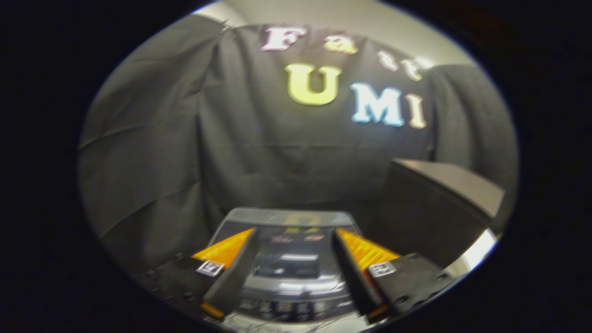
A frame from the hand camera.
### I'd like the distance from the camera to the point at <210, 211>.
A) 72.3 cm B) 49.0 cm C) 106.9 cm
A)

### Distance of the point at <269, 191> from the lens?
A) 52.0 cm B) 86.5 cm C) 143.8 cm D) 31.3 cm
B)

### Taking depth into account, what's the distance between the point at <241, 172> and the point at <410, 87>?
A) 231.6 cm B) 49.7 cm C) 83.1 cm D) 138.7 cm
D)

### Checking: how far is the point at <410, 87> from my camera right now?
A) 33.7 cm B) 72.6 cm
B)

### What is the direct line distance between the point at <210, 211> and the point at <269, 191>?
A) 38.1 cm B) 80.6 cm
A)

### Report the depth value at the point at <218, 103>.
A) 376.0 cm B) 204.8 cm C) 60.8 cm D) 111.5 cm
C)

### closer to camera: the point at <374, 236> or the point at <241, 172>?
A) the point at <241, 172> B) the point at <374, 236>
B)

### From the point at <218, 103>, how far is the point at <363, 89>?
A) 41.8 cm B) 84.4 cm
B)

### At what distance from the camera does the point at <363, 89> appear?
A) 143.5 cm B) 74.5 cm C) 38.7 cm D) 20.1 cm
B)

